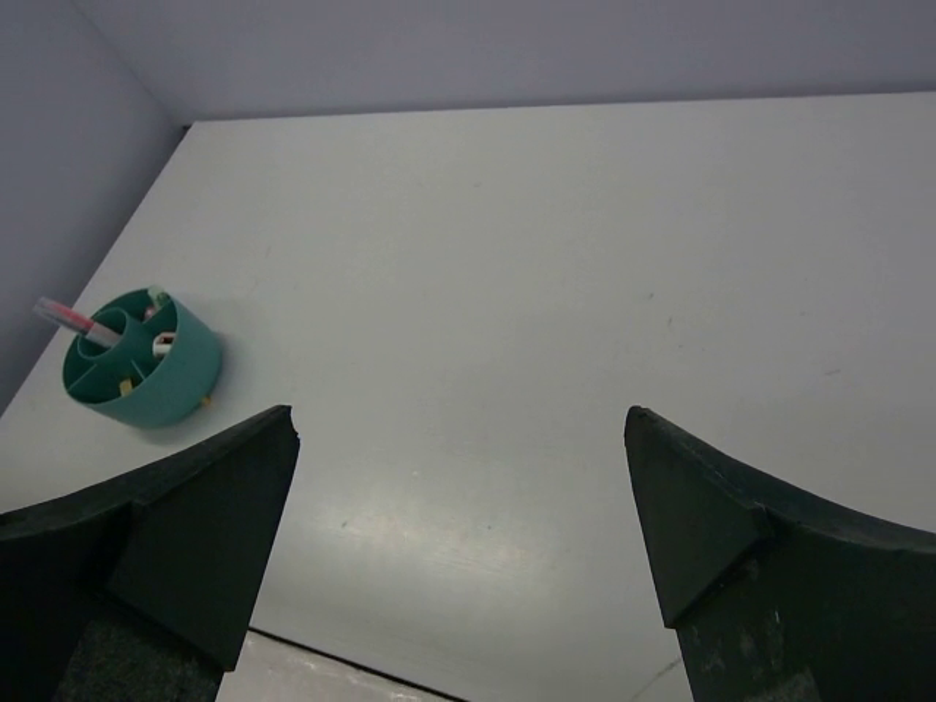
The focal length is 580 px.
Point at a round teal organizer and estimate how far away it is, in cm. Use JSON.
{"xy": [173, 386], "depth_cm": 61.9}
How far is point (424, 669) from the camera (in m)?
0.477
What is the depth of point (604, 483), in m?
0.514
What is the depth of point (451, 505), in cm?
54.1
